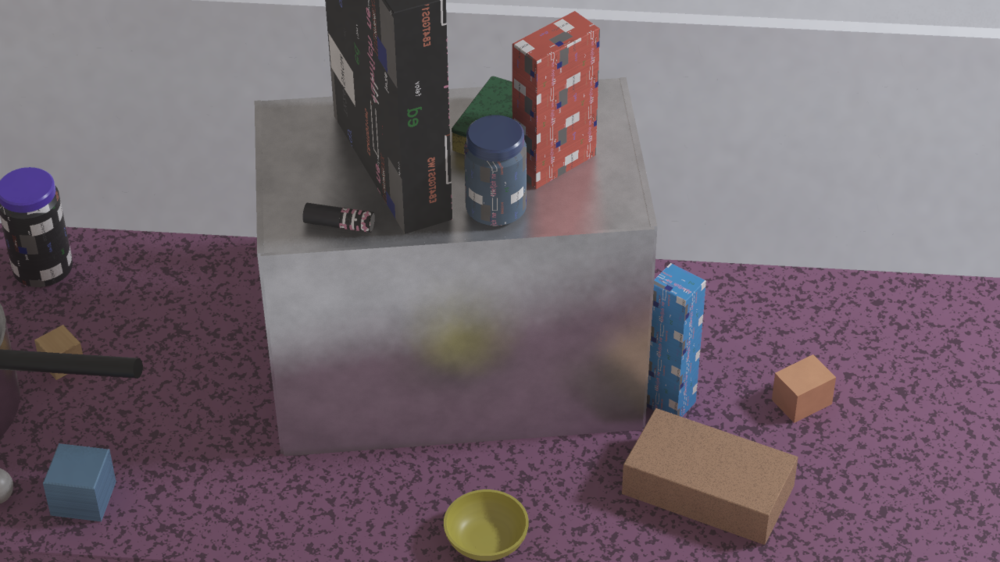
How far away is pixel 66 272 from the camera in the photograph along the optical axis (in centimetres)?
257.8

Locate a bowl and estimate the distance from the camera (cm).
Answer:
[486, 524], 231.1 cm

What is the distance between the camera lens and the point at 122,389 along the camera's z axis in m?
2.458

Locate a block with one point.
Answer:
[803, 388]

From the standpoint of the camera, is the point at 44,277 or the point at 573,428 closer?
the point at 573,428

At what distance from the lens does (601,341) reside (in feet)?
7.559

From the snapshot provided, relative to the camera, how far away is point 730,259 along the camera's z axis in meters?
3.022

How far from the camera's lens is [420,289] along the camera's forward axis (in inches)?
87.61

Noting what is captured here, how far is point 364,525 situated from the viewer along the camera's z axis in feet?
7.598

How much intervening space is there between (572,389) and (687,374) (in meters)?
0.131

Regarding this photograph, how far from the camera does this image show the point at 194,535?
2.308 metres

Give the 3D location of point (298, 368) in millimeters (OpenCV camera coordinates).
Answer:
(-212, 92, 2290)

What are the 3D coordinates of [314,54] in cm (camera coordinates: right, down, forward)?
(-24.2, -29.5, 282.7)

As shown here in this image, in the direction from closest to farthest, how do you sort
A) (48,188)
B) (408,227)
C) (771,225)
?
(408,227) → (48,188) → (771,225)

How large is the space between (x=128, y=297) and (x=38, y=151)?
510 millimetres

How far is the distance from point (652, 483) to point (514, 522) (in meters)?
0.153

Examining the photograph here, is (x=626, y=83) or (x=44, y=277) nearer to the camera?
(x=626, y=83)

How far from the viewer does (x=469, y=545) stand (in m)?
2.290

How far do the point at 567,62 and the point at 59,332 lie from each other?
2.319 ft
